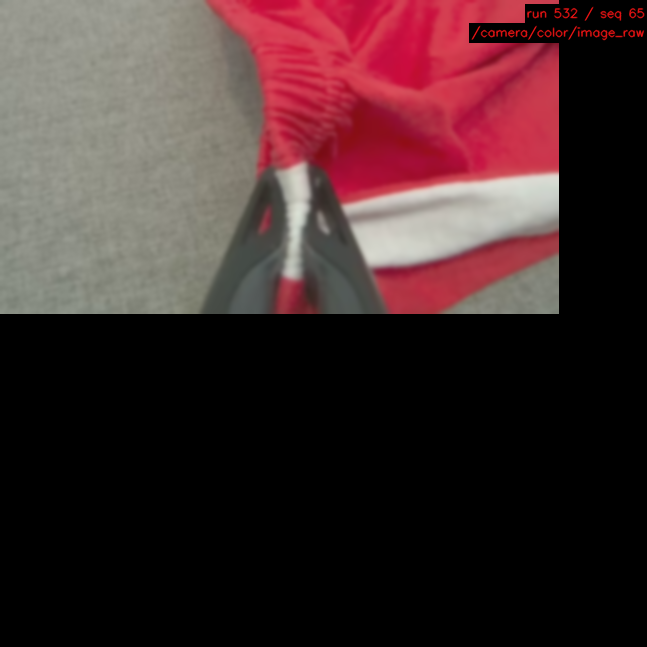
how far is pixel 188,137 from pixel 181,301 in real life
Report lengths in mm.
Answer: 56
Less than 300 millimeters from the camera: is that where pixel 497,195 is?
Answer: Yes
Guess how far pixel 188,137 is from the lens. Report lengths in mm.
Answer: 151
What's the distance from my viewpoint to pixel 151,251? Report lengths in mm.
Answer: 129
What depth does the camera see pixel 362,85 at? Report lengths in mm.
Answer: 114
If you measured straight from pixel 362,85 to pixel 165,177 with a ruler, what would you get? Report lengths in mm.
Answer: 71
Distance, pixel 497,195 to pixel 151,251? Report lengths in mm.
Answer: 106
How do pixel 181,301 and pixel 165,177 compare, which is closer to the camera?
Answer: pixel 181,301
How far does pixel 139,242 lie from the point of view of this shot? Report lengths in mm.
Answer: 130
